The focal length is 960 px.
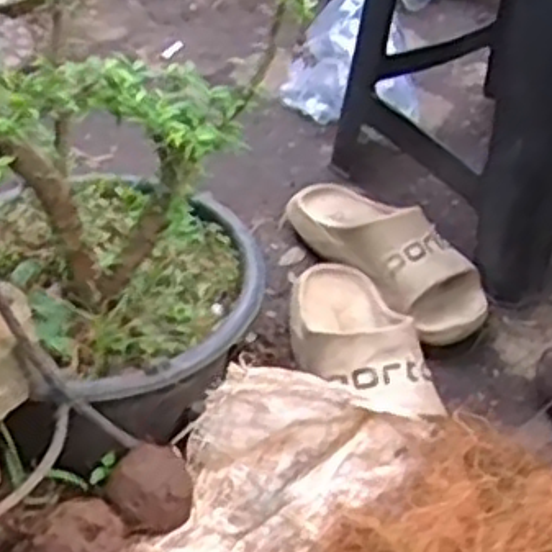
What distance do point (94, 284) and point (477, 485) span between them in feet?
1.194

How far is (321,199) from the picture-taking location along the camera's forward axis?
1.127 m

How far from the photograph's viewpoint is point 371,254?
1.029 m

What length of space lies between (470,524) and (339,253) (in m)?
0.457

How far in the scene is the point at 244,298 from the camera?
2.809 ft

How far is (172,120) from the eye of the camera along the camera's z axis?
0.645 metres

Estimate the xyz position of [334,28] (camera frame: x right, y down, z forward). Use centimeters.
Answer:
(8.2, -34.1, 132.3)

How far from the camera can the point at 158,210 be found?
2.586 ft

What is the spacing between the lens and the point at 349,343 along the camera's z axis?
2.801 feet

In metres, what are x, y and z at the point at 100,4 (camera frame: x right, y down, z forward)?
(-0.275, -0.433, 1.577)

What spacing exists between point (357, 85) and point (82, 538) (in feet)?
2.211

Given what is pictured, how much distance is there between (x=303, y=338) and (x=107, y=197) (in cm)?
23.2

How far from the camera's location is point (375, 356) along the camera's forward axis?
33.29 inches

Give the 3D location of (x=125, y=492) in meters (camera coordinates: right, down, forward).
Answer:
(-0.111, 0.161, 0.738)

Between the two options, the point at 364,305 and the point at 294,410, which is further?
the point at 364,305

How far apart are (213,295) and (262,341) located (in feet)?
0.420

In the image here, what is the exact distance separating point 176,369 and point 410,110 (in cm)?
63.5

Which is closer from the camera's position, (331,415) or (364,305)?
(331,415)

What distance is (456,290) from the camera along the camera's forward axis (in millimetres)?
1004

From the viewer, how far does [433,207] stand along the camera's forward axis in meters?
1.206

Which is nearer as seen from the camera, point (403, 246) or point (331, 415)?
point (331, 415)
